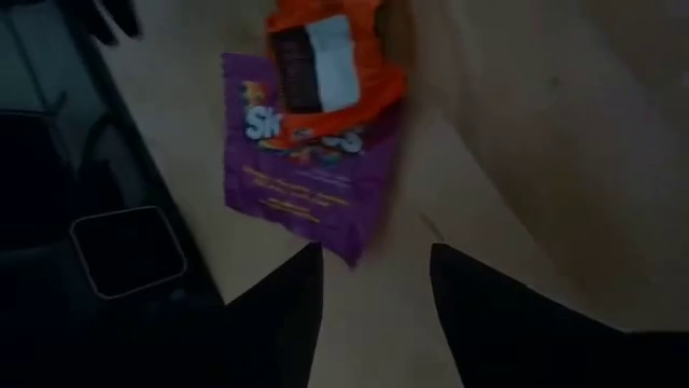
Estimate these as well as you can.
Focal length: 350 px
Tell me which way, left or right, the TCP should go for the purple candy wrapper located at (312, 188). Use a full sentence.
To line up with the purple candy wrapper located at (312, 188), the gripper must shift left.
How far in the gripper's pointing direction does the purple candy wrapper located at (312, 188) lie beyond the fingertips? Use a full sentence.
The axial distance from the jaws to the purple candy wrapper located at (312, 188) is 0.034 m.
